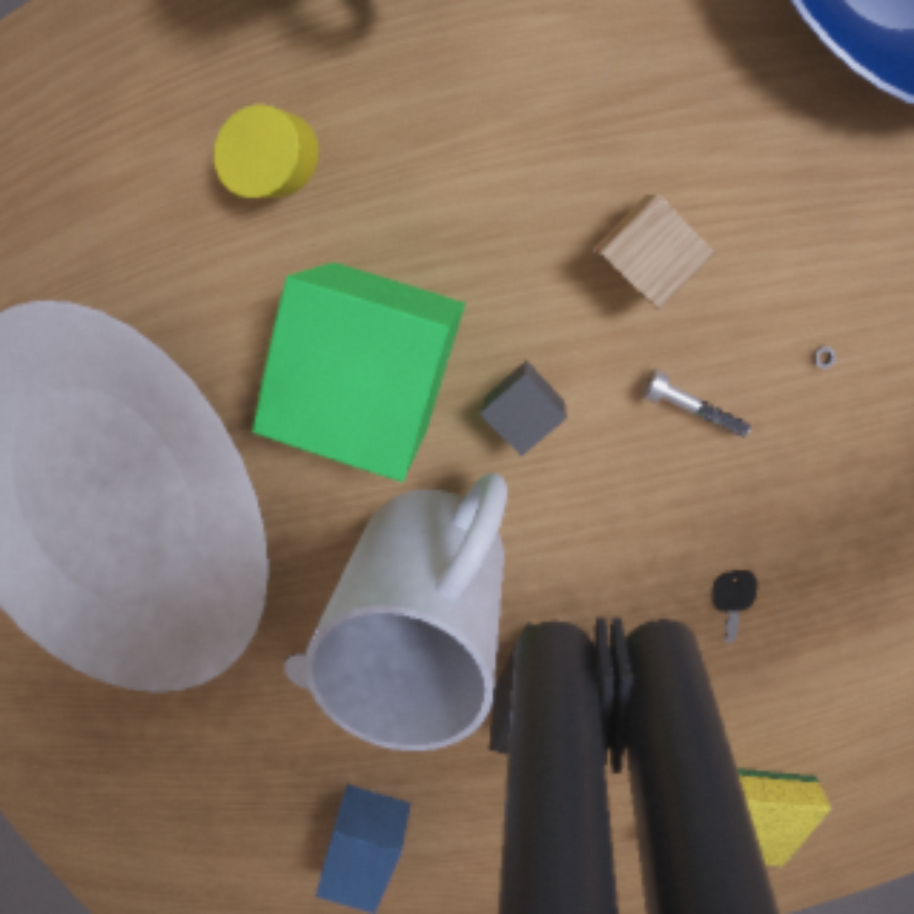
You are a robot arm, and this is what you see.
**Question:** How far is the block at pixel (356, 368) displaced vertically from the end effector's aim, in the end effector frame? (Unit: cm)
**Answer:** Looks like 1.6 cm up.

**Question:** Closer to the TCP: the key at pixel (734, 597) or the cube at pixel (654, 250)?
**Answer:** My pick is the cube.

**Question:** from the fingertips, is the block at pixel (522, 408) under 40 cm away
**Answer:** Yes

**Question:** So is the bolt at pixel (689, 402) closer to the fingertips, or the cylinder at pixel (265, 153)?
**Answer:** The bolt is the closer one.

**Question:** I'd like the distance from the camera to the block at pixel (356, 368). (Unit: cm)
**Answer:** Close to 23.4 cm.

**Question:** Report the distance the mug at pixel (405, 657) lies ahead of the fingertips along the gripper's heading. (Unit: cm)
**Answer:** The mug at pixel (405, 657): 15.8 cm.

